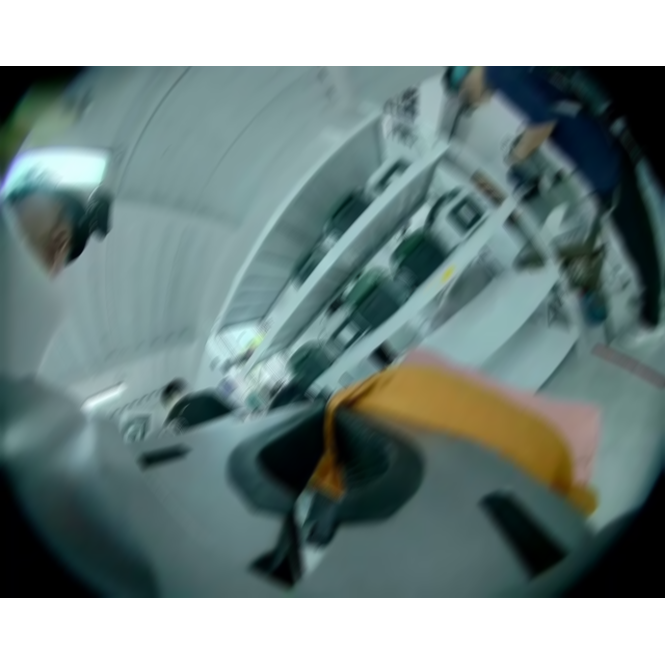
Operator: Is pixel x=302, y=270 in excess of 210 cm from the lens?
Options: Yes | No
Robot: No
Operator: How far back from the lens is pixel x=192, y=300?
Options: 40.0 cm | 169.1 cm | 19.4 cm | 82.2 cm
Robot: 169.1 cm
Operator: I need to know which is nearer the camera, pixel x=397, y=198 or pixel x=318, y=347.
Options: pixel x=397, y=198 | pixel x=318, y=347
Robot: pixel x=397, y=198
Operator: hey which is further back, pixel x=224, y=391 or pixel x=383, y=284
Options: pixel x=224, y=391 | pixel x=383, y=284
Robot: pixel x=224, y=391
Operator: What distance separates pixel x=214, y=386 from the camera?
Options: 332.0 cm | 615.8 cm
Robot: 332.0 cm
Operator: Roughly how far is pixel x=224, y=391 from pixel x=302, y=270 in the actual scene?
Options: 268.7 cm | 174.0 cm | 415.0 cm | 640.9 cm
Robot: 415.0 cm
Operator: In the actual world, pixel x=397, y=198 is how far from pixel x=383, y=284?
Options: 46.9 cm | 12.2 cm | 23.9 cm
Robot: 46.9 cm
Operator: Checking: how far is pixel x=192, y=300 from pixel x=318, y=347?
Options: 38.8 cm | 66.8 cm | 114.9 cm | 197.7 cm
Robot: 197.7 cm
